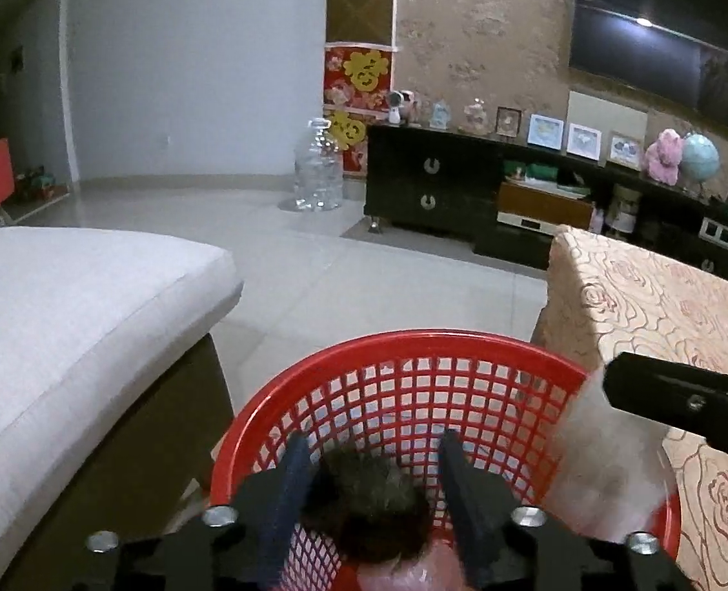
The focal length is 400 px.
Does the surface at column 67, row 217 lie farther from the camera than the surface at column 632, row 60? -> yep
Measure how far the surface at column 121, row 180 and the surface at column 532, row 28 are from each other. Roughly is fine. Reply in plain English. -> Around 9 feet.
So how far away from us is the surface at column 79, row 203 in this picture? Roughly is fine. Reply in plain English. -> Close to 8 feet.
